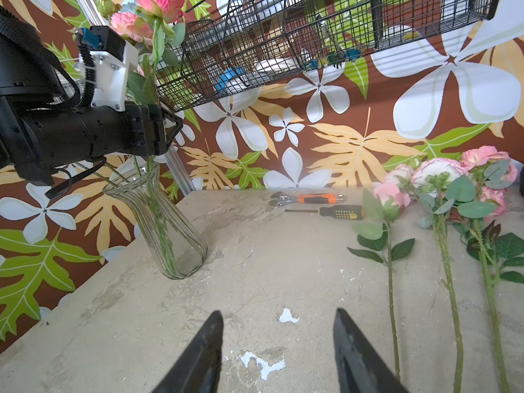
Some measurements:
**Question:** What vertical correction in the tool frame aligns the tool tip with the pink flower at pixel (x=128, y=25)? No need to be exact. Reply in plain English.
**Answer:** A correction of 0.16 m up.

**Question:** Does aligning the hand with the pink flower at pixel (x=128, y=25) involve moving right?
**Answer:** nope

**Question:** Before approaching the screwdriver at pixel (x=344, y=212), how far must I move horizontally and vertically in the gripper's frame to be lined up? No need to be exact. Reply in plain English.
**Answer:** Move the gripper 0.13 m to the right and 0.14 m down.

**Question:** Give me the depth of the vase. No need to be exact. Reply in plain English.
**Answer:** The camera is 0.44 m from the vase.

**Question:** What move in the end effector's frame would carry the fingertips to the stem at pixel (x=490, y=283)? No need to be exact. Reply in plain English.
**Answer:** In the end effector's own frame, reaching the stem at pixel (x=490, y=283) takes a move of 0.26 m to the right, 0.12 m down and 0.14 m forward.

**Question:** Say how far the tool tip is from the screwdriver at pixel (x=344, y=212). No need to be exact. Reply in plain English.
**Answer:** 0.38 m, roughly.

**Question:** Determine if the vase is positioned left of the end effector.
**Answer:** yep

